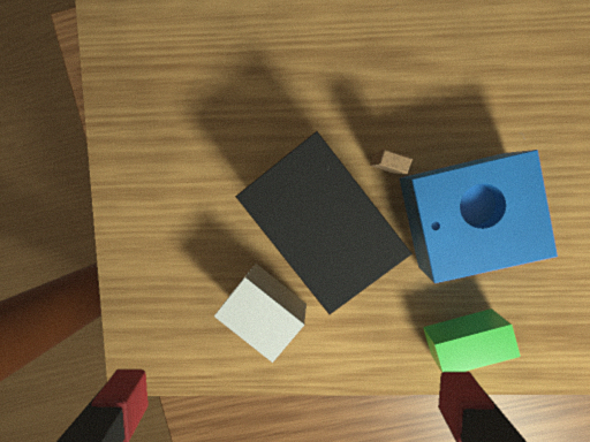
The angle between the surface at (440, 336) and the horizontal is 89 degrees.
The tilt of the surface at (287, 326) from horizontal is 0 degrees.
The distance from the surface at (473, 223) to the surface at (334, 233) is 100 mm.
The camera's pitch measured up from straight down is 7 degrees.
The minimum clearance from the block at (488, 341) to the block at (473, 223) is 44 mm.
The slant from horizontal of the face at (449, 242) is 0 degrees.
